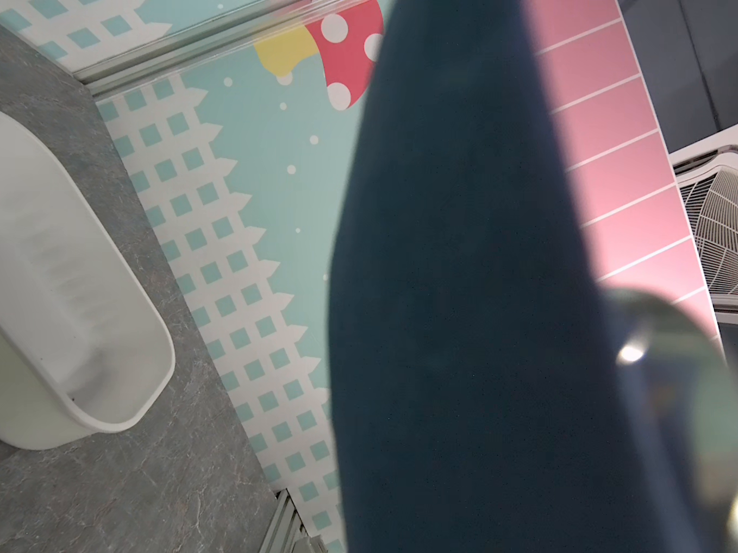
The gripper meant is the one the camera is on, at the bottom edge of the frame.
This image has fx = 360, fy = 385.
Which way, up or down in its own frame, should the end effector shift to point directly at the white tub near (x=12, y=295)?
down
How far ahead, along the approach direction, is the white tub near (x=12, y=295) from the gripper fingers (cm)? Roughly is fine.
23 centimeters
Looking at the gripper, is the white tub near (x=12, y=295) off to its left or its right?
left
